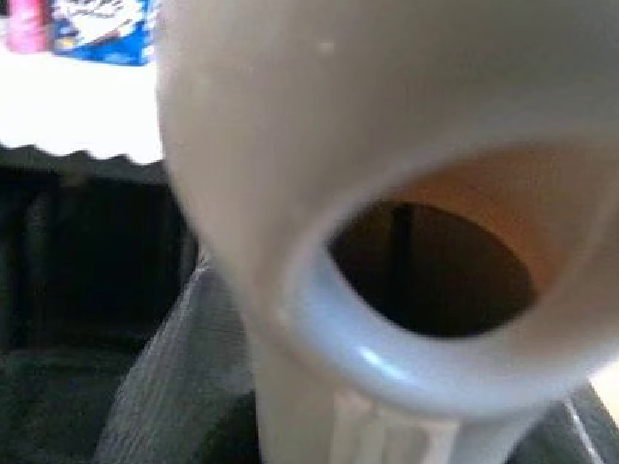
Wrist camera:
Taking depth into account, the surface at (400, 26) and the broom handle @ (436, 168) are 0.6 inches apart.
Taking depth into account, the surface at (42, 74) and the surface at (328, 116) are 32.3 inches apart.
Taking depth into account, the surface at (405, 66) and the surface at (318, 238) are 0.8 inches apart.
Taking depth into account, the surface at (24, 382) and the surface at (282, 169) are 40.4 inches apart.
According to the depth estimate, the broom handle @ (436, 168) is 2.6 inches from the camera.
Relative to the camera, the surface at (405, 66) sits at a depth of 2.6 inches.
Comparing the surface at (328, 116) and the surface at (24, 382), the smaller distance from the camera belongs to the surface at (328, 116).
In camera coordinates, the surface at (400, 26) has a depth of 2.6 inches.
